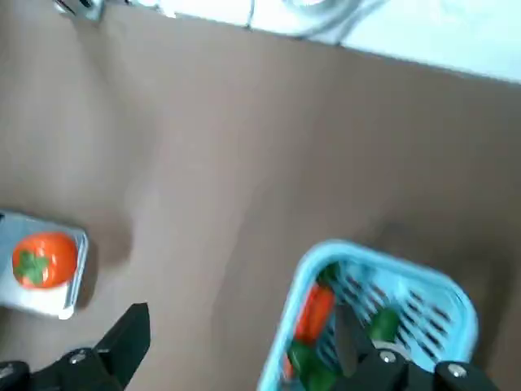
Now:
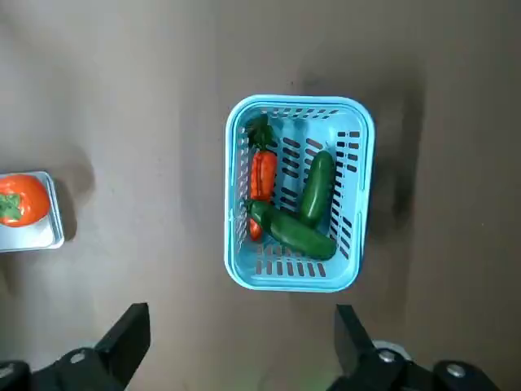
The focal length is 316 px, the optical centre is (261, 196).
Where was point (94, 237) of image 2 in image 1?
[106, 315]
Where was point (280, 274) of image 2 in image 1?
out of view
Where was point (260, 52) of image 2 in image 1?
[346, 180]
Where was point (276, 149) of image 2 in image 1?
[335, 286]
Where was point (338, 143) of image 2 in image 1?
[410, 306]
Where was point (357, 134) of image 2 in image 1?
[447, 318]
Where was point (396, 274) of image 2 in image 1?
out of view
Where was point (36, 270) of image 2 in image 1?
[28, 331]
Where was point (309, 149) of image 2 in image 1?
[372, 297]
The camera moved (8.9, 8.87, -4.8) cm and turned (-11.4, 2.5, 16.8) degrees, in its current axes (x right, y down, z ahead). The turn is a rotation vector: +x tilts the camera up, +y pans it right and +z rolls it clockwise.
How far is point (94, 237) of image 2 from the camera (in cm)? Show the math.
Same point in image 1: (106, 315)
Lens distortion: small
With the camera's turn undone = (106, 315) rotated by (11.4, -2.5, -16.8) degrees = (130, 289)
Disparity in y = 289 - 237 = 52 px
Pixels from centre = 289 - 196 = 93 px
Depth = (focal length · move down - pixels from centre · move ahead) / disparity = (316 · 8.87 - 93 · (-4.8)) / 52 = (2802.92 - (-446.4)) / 52 = 3249.32 / 52 = 62.5 cm
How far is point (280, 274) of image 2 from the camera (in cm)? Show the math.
Same point in image 1: out of view, so can't triangulate
Depth by eye ≈ 48.8 cm
